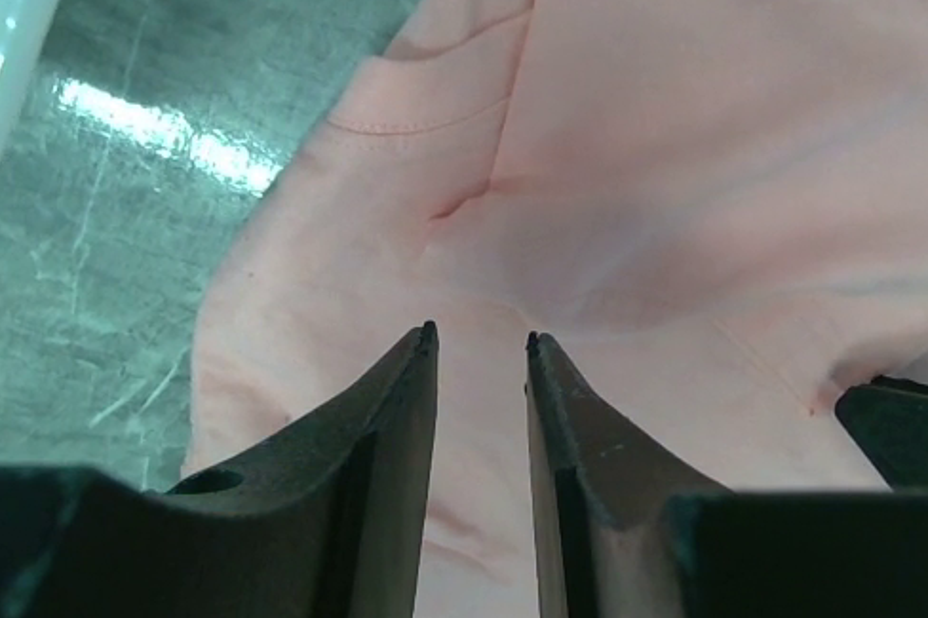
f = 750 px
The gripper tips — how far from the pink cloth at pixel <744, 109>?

11.7cm

